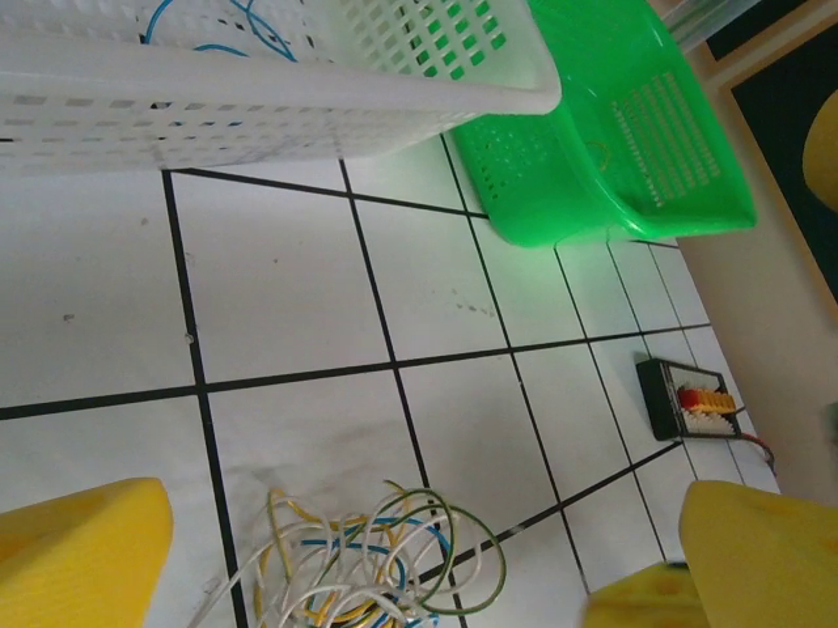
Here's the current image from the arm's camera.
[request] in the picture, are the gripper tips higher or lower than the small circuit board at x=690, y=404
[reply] The gripper tips are lower in the picture.
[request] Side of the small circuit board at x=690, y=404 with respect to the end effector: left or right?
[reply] Pretty sure it's right.
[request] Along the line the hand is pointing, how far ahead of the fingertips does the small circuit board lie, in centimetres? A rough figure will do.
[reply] About 29 cm.
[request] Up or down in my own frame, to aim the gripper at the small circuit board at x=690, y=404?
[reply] It's down in the gripper's frame.
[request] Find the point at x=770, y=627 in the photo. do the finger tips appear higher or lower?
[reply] In the photo, the finger tips appear higher than the point at x=770, y=627.
